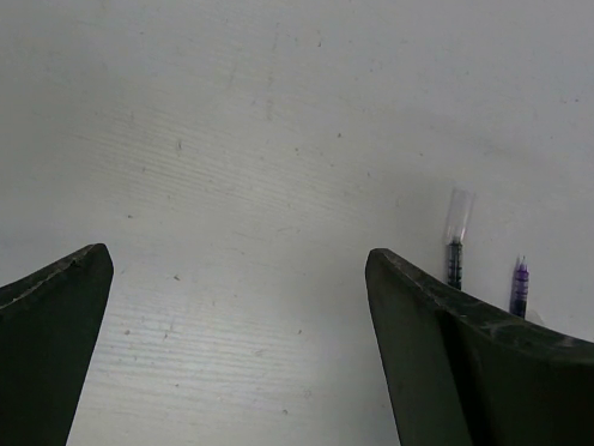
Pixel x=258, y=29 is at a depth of 298 mm.
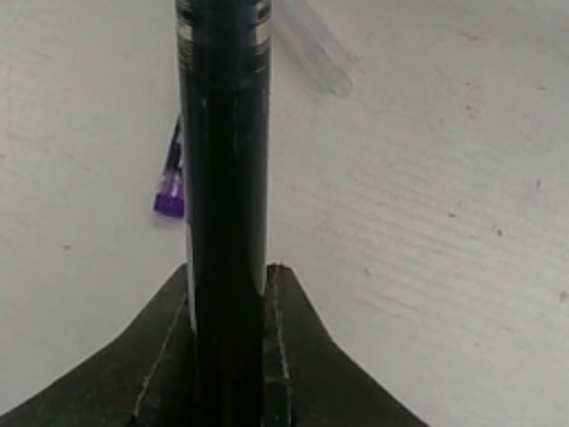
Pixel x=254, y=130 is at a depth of 93 mm.
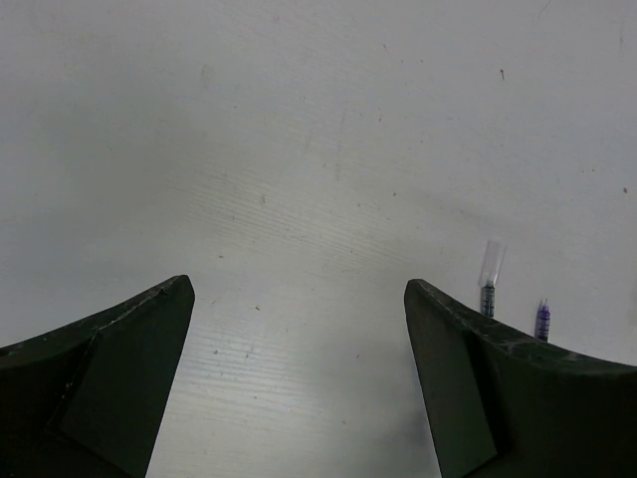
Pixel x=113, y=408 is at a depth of 93 mm.
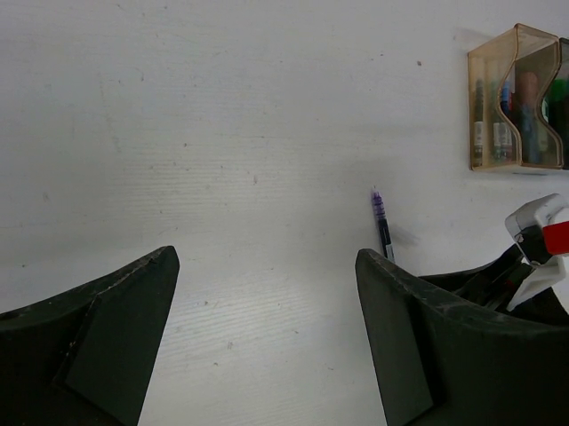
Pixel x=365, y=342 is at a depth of 370 mm.
